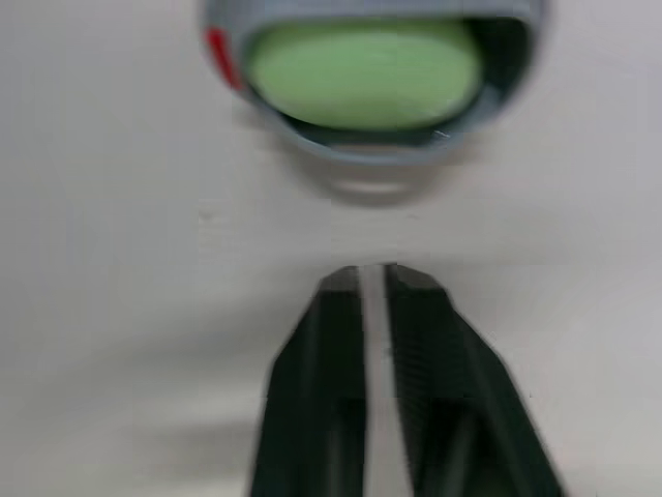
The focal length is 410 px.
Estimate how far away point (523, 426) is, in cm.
6.3
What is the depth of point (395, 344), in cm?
7.8
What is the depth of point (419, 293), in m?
0.08
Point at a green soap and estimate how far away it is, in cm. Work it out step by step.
Location: (378, 75)
Opposite edges: (249, 75), (481, 75)
Size in the image = 481 - 249 = 232 px
Actual size ≈ 4.5 cm
Distance from the camera = focal length × actual size / size in the image = 410 × 4.5 / 232 = 8.0 cm
